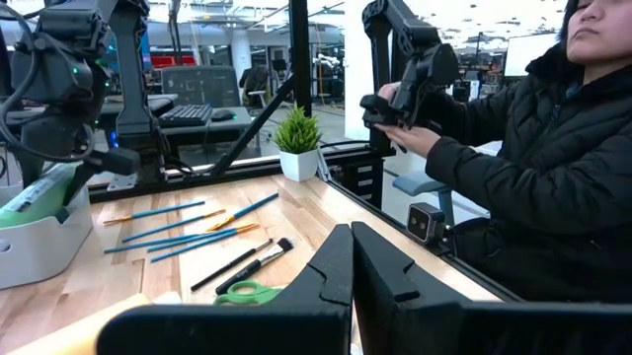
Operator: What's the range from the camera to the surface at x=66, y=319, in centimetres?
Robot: 33.9
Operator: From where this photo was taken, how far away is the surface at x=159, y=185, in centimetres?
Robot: 69.6
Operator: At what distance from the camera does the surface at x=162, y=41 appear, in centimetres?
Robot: 329.5
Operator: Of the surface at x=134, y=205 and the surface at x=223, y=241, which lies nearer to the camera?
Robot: surface at x=223, y=241
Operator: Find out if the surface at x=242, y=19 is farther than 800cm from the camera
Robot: No.
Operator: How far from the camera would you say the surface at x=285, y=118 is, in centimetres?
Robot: 71.9
